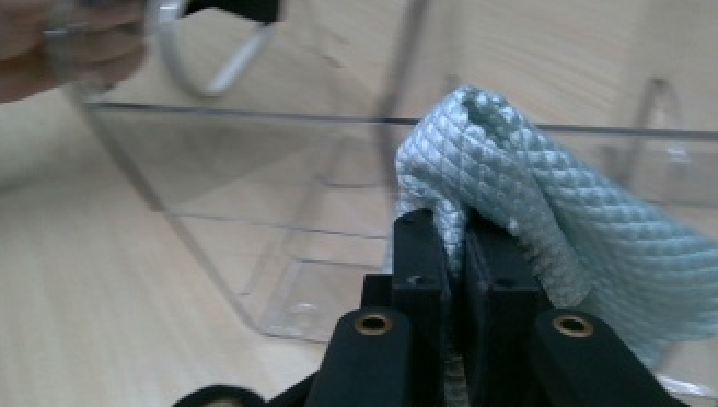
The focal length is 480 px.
Depth of the cloth at 581,222 from the viewer, in millimetres? Leave out the unit. -> 89
whats closer to the camera the spot at 703,274 or the spot at 351,68 -> spot at 703,274
Is the spot at 156,193 nearer than 500 mm to the camera or not? True or false? -> true
Range to the spot at 200,57, in millimetres? Leave out the unit. -> 411
dist the spot at 156,193 to the cloth at 581,222, in millimetres? Leave out the unit. -> 266
Camera distance of the spot at 695,254, in millimetres? Leave out the unit. -> 86
